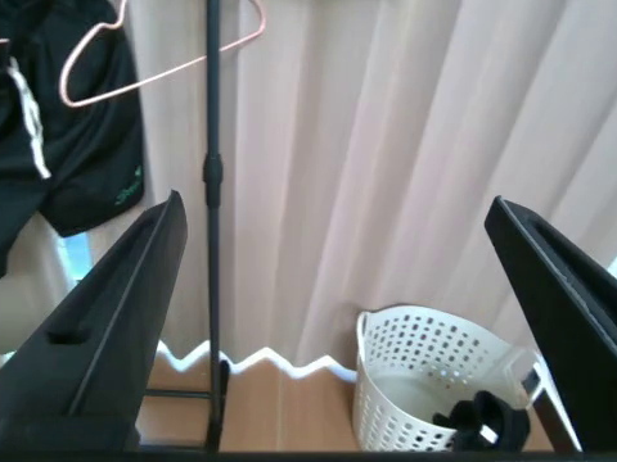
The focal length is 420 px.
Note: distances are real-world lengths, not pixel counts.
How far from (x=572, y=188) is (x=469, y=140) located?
0.947 feet

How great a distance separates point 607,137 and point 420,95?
41.7cm

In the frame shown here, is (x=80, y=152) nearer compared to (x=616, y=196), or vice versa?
(x=80, y=152)

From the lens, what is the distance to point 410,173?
2.956 ft

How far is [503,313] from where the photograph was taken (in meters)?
1.183

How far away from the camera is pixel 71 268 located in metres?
1.082

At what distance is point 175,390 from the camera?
120.5 cm

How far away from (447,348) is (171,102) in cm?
96.1

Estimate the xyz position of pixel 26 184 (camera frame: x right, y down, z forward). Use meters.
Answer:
(-0.469, -0.078, 0.674)

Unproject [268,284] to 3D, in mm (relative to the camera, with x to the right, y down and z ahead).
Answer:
(-111, 146, 1131)

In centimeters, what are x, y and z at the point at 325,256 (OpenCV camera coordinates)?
(4.3, 6.3, 103.7)

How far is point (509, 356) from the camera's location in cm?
108.9

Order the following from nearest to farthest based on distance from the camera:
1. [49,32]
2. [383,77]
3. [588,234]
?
[49,32], [383,77], [588,234]

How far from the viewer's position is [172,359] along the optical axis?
1.288 m

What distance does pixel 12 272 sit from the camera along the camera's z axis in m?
1.079

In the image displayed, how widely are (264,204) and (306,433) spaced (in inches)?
26.40

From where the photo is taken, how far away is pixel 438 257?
1050 millimetres

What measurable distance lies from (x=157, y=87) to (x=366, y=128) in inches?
16.78

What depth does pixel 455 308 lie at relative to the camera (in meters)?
1.167

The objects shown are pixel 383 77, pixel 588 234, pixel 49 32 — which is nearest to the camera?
pixel 49 32

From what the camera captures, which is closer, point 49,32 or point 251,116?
point 49,32

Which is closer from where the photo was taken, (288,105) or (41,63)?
(41,63)

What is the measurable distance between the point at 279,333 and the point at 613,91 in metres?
1.005
